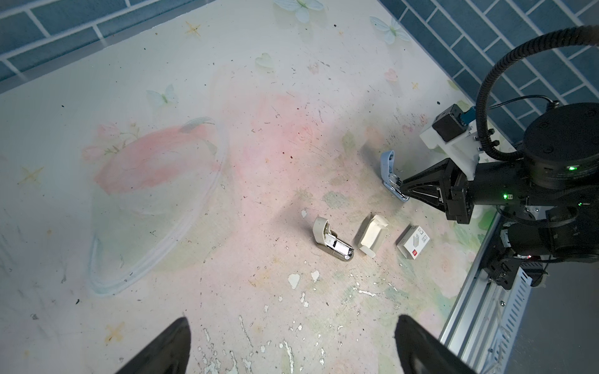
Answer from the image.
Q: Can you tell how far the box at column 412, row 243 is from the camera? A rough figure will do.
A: Maybe 0.37m.
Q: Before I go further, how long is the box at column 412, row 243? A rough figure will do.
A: I'd put the box at column 412, row 243 at 0.06m.
